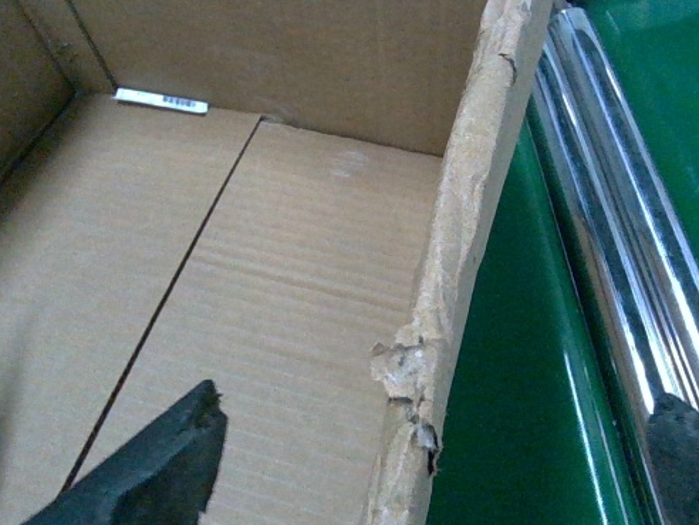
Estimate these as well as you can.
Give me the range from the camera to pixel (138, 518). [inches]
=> Roughly 3.0in from the viewpoint.
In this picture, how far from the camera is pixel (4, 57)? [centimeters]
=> About 35.8cm from the camera.
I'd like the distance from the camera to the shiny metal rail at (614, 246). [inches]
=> 12.6in, roughly.
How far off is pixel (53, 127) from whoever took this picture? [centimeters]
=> The depth is 39.5cm.
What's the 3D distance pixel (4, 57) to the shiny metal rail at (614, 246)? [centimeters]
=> About 38.3cm, straight-line.
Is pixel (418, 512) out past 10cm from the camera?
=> no
